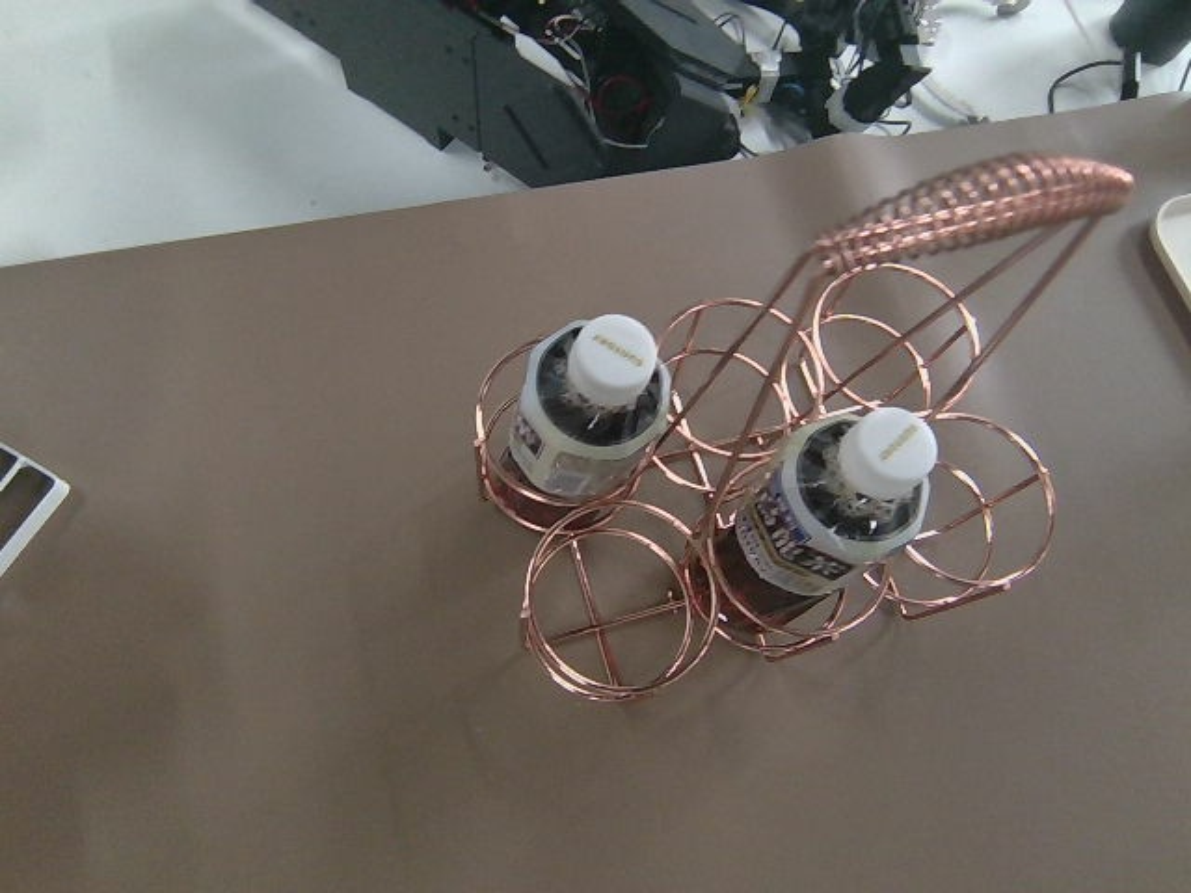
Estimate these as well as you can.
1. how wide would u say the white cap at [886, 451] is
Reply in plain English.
Somewhere near 0.035 m.
